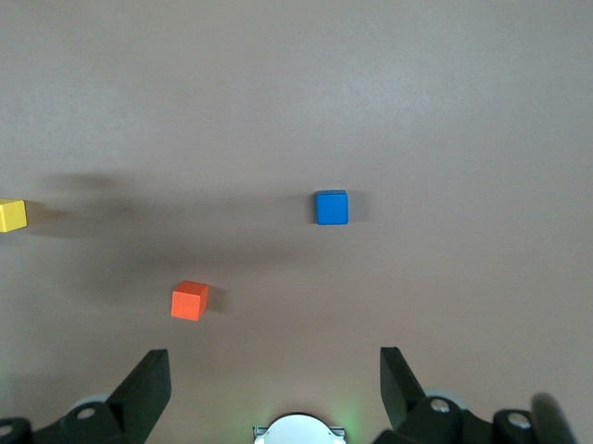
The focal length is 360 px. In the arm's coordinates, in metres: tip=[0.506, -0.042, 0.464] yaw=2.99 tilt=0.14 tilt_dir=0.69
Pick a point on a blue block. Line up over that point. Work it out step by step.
Blue block: pixel (332, 201)
Going straight down, the gripper lands at: (314, 198)
Error right in the picture ≈ 0.030 m
Error up in the picture ≈ 0.003 m
Picture right, in the arm's axes = (cos(yaw), sin(yaw)) = (cos(2.99), sin(2.99)) = (-0.989, 0.151)
Picture up, in the arm's axes = (-sin(yaw), cos(yaw)) = (-0.151, -0.989)
Move = error right × picture right + error up × picture up = 0.030 × (-0.989, 0.151) + 0.003 × (-0.151, -0.989) = (-0.030, 0.002) m
Target = tip + move = (0.506, -0.042) + (-0.030, 0.002) = (0.476, -0.040) m
Length of the move = √((-0.030)² + 0.002²) = 0.030 m
Already lined up (within 0.02 m)? 0.030 ≥ 0.02, so no
